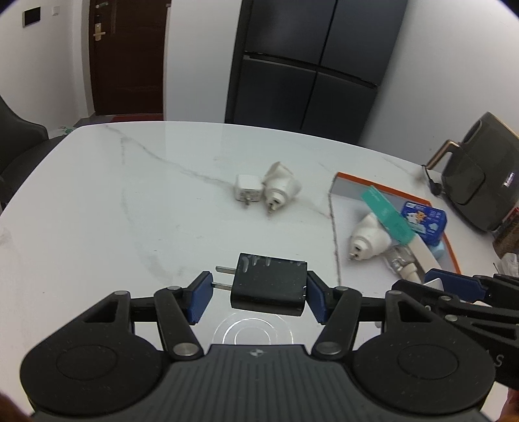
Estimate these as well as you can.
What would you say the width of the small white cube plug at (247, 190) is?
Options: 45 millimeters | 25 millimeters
45 millimeters
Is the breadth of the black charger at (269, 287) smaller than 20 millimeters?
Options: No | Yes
No
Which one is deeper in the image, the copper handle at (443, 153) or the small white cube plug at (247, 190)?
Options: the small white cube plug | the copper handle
the copper handle
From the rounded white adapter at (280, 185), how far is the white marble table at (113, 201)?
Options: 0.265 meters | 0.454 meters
0.265 meters
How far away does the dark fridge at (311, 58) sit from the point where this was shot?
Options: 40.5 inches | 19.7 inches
40.5 inches
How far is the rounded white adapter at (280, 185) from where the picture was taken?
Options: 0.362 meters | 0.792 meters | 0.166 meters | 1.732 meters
0.362 meters
